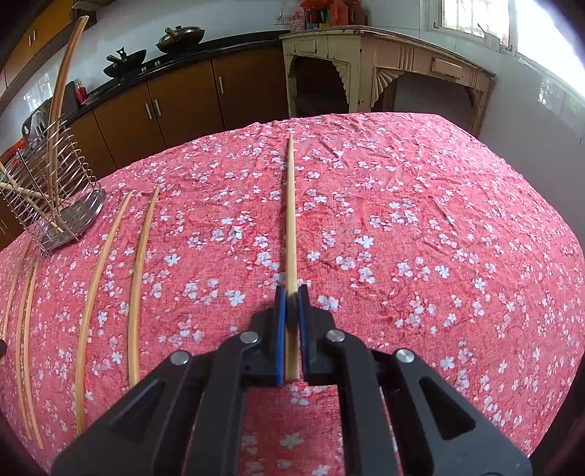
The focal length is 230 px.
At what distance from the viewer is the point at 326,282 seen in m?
0.133

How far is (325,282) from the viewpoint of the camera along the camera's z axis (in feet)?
0.435

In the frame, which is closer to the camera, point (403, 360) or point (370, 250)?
point (403, 360)

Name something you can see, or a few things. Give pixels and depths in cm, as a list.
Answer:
- cream side table [384, 70]: 45.6 cm
- single chopstick [291, 212]: 17.0 cm

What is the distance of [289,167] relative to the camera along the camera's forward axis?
213 mm

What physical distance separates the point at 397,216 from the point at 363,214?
29mm

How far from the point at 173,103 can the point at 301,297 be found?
4.256 feet

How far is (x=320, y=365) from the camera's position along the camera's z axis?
0.228ft

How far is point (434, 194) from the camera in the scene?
0.604ft

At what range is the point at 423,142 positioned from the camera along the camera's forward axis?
0.261m

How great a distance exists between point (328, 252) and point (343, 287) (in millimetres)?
27

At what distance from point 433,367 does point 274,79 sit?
1.363 metres

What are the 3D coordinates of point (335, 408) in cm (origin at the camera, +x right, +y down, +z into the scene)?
(2.1, 8.2, 8.5)

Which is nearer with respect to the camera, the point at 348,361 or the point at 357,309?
the point at 348,361

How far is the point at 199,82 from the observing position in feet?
2.972

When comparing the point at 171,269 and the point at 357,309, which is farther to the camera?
the point at 171,269

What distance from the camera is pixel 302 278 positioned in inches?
5.33

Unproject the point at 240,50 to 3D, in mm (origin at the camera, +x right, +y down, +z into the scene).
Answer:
(-270, -983, 846)
